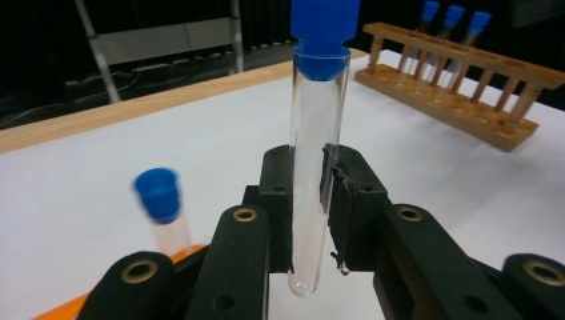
Query: From end to end, how long is the blue cap at column 156, row 182 in inches? Format: JSON
Result: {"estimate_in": 0.9}
Query: From where the camera stands, is the blue cap at column 156, row 182 or the wooden rack at column 499, row 127 closer? Format: JSON
Result: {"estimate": "blue cap"}
